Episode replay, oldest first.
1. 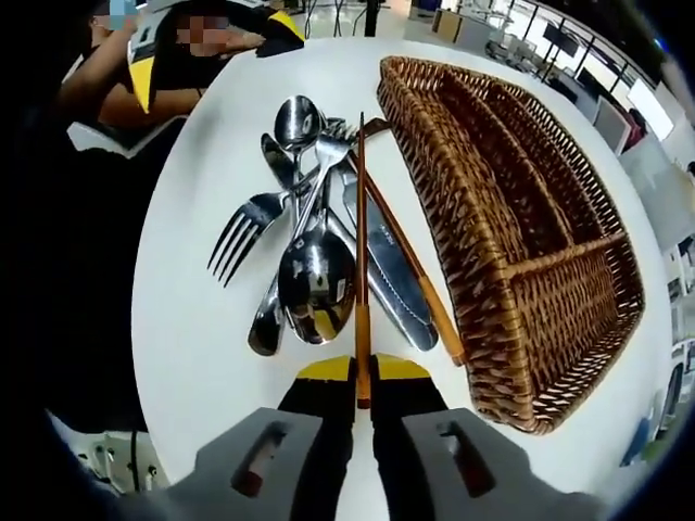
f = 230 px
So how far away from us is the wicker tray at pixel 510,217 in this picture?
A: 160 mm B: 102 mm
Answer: A
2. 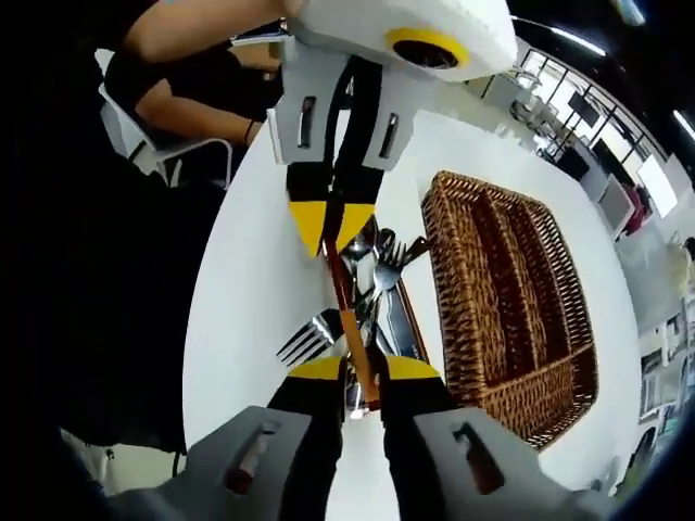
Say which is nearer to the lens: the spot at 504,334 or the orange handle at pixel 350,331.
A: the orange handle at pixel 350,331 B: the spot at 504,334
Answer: A
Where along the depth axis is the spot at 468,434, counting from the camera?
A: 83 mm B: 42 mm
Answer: B
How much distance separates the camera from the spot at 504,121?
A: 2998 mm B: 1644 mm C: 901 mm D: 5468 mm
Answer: A
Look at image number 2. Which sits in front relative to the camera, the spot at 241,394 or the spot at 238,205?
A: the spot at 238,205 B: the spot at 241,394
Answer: B
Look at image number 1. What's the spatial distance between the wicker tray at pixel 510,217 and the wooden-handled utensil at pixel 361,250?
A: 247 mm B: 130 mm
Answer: B
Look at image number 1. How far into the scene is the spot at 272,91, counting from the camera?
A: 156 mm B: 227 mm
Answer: B
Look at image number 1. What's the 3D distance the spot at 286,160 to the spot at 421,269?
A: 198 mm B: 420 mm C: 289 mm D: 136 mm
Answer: D
